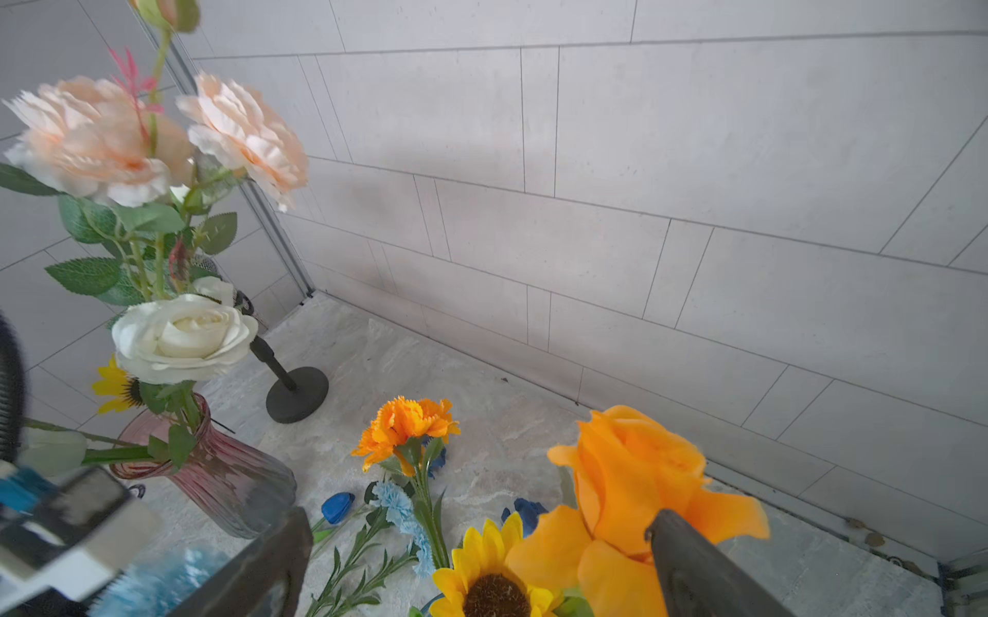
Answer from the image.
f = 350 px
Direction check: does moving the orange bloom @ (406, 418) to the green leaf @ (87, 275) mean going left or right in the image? left
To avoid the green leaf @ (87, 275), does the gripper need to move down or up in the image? down
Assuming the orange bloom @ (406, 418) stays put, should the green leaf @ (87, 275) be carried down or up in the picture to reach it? down
